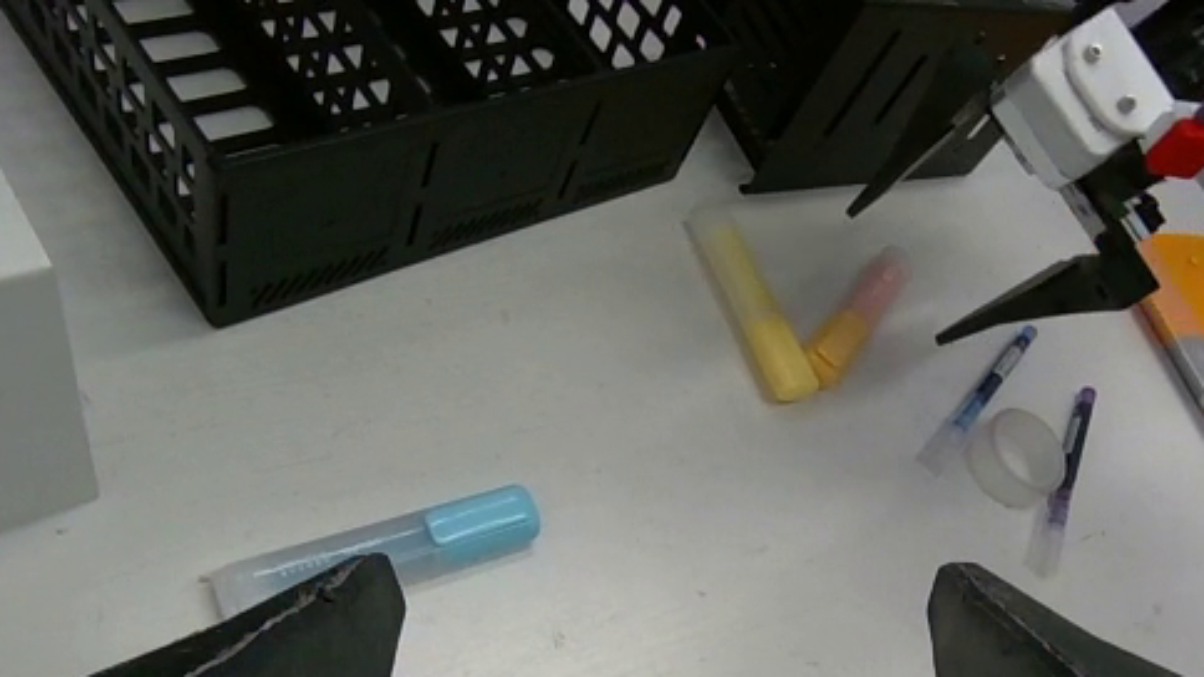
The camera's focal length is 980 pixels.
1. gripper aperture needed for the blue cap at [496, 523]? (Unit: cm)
2.4 cm
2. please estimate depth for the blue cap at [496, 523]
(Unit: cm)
37.0 cm
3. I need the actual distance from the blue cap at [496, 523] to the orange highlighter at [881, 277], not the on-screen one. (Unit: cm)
27.2 cm
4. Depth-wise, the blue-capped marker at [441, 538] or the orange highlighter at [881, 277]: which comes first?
The blue-capped marker
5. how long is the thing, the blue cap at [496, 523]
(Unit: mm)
41 mm
